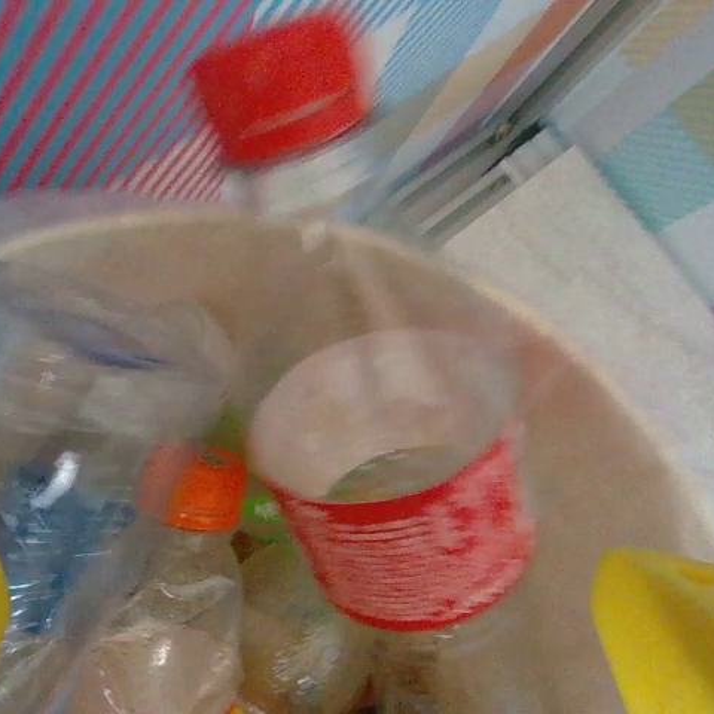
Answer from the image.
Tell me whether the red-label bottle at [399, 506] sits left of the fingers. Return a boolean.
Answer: False
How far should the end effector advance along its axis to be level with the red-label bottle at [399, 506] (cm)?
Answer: 2.7 centimetres
